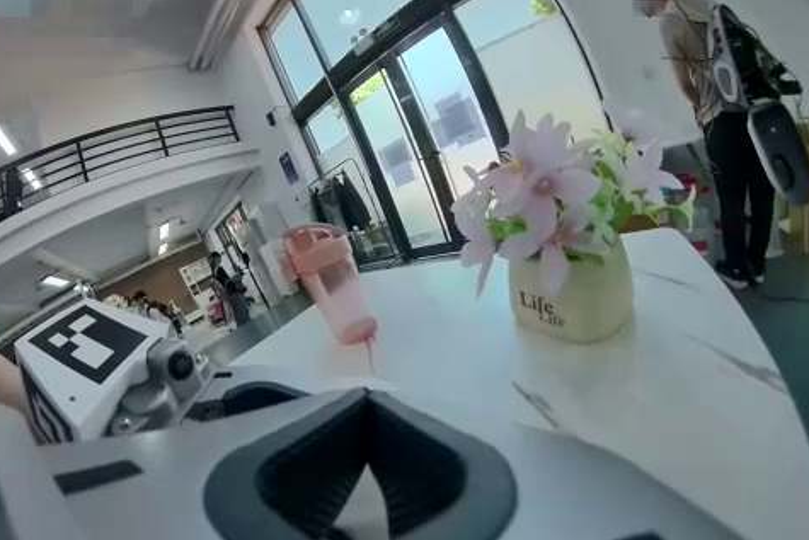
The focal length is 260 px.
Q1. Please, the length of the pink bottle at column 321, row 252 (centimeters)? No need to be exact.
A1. Approximately 17 centimeters

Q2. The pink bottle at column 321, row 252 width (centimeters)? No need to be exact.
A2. Approximately 7 centimeters

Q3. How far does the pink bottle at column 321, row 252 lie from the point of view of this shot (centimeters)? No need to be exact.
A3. Approximately 31 centimeters

